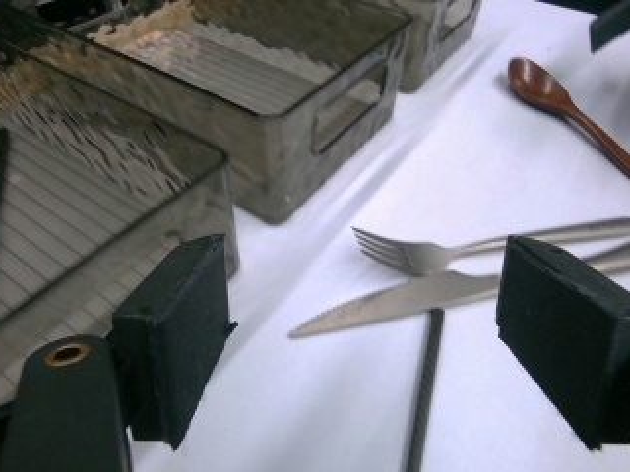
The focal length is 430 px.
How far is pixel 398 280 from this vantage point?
23.5cm

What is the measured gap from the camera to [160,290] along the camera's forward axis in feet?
0.25

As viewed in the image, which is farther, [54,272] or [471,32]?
[471,32]

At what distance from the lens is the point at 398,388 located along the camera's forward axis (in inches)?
7.77

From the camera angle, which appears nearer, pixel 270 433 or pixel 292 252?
pixel 270 433

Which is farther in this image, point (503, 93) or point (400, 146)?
point (503, 93)

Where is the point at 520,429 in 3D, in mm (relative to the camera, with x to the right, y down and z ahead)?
(92, 87, 187)

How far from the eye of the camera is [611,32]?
12.55 inches

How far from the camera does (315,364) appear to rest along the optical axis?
20.4 centimetres

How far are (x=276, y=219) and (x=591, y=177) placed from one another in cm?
22.7

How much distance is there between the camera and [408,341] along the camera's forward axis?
213mm

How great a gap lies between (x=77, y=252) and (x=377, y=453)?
0.19 meters

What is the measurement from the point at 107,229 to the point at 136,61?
95mm

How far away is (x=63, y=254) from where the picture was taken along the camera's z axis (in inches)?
9.30

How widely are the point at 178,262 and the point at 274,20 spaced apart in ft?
1.08

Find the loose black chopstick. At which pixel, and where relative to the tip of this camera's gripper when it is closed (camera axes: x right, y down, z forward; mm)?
(422, 386), offset (36, 63, 84)

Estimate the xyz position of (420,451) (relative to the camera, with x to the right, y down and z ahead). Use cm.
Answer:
(4.5, 9.1, 17.9)

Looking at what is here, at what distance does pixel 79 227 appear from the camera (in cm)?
25.0
